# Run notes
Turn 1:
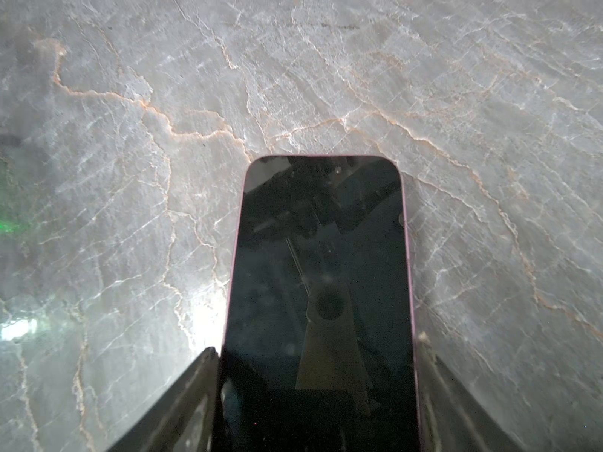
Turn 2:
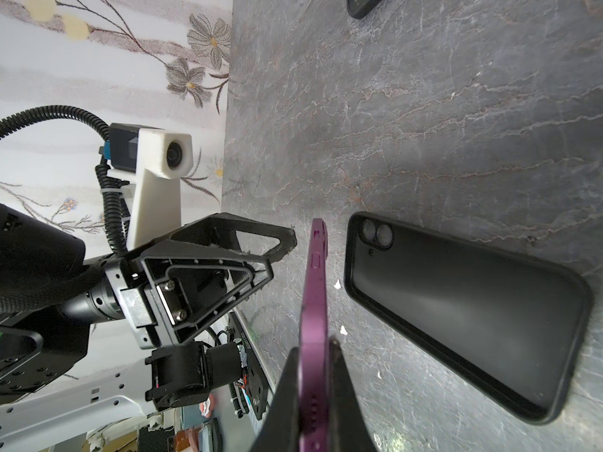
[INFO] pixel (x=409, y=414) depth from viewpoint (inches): 7.4
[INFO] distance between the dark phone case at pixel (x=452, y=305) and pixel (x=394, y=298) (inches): 1.8
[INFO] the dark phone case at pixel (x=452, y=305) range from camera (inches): 6.2
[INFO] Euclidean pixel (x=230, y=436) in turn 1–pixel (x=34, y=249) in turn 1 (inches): 6.4
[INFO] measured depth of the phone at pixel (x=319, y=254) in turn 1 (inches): 4.2
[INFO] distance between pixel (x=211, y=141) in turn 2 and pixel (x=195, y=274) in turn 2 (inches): 21.6
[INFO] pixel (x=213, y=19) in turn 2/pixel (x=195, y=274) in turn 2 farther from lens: pixel (x=213, y=19) in turn 2
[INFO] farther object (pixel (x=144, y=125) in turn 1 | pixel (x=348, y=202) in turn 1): pixel (x=144, y=125) in turn 1
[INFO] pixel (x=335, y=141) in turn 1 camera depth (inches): 6.1
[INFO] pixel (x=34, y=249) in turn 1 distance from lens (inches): 6.4
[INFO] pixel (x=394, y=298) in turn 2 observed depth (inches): 7.7
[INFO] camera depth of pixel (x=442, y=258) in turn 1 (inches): 5.1
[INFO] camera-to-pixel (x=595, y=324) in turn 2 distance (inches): 4.1
